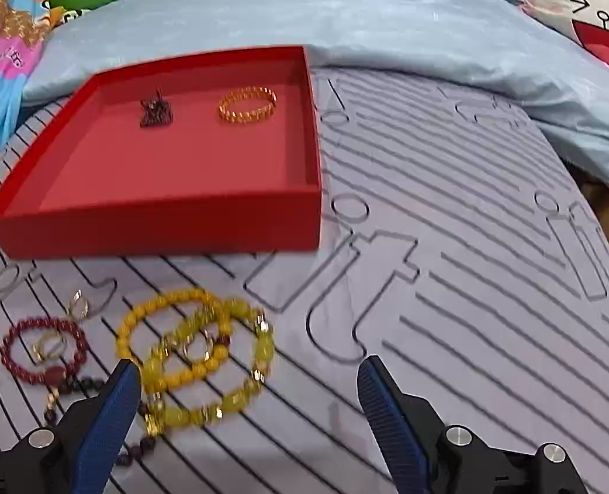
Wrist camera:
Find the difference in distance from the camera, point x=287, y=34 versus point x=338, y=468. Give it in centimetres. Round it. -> 25 centimetres
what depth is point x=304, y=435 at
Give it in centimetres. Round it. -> 15 centimetres
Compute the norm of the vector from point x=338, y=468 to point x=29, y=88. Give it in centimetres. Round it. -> 58 centimetres
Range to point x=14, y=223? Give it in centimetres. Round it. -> 18 centimetres
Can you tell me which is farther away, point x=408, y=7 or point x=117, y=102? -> Point x=408, y=7
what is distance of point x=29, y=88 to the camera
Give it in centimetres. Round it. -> 37 centimetres
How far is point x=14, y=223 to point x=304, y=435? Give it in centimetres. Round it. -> 22 centimetres
